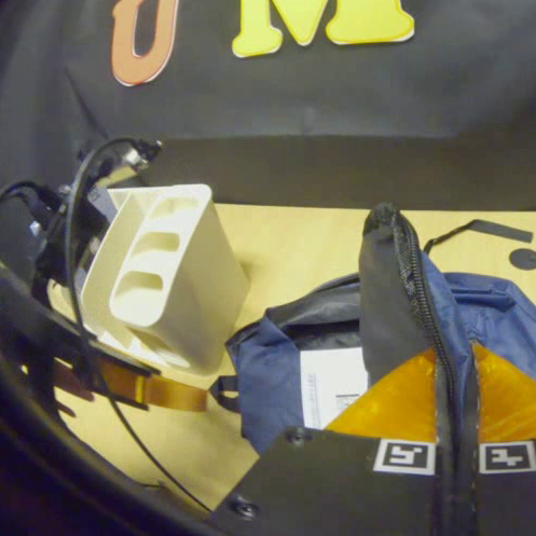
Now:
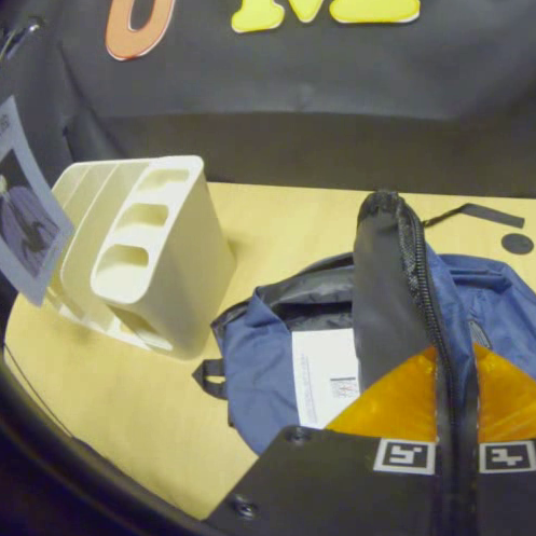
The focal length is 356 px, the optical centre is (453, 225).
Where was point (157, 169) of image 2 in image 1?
[168, 198]
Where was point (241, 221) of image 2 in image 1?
[252, 245]
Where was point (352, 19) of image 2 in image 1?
[348, 41]
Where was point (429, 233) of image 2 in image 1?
[436, 250]
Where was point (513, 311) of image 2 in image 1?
[516, 329]
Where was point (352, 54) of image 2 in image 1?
[351, 75]
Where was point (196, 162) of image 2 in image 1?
[205, 190]
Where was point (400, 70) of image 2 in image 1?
[400, 90]
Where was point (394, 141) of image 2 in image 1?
[399, 160]
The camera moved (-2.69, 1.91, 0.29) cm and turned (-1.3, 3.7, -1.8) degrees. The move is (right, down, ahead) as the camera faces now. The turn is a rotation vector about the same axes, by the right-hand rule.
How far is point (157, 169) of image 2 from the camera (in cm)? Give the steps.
Match in image 1: (168, 198)
Lens distortion: too large to triangulate
Estimated depth ~ 36.5 cm
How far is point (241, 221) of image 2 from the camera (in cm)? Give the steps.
Match in image 1: (252, 245)
Lens distortion: too large to triangulate
Estimated depth ~ 60.2 cm
